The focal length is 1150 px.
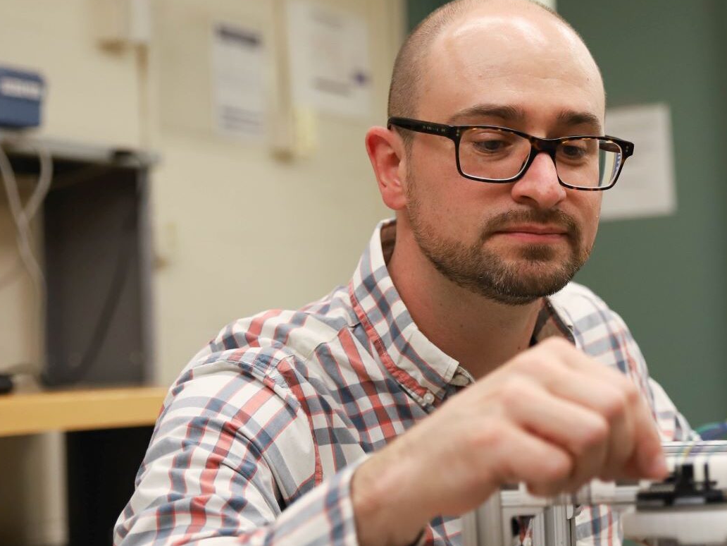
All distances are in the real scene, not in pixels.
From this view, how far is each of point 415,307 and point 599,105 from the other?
29 cm

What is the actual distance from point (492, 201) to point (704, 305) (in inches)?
90.8

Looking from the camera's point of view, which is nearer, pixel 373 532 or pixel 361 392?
pixel 373 532

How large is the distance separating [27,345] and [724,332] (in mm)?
1881

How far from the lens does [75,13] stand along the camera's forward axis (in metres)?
2.56

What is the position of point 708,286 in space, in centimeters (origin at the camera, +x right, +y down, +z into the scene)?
(99, 4, 323)

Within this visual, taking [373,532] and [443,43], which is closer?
[373,532]

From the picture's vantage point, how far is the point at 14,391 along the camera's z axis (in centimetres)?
207

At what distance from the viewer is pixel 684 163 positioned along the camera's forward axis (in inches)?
129

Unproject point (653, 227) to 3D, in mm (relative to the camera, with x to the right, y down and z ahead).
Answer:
(853, -135, 3327)

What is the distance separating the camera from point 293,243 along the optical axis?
10.3ft

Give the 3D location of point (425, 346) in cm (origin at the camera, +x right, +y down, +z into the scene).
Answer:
(6, 7, 113)

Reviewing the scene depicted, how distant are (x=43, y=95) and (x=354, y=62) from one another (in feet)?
4.56

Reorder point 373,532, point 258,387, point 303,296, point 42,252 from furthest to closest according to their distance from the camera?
1. point 303,296
2. point 42,252
3. point 258,387
4. point 373,532

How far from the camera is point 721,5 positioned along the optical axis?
3.22 m

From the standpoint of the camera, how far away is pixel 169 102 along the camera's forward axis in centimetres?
277

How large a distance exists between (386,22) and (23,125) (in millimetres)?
1710

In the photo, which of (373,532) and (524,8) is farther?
(524,8)

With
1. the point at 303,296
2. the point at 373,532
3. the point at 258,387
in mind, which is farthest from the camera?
the point at 303,296

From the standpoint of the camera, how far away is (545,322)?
137cm

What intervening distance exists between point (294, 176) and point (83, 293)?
2.79 ft

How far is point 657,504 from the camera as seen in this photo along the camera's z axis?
0.69 meters

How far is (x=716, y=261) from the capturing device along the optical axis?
10.6ft
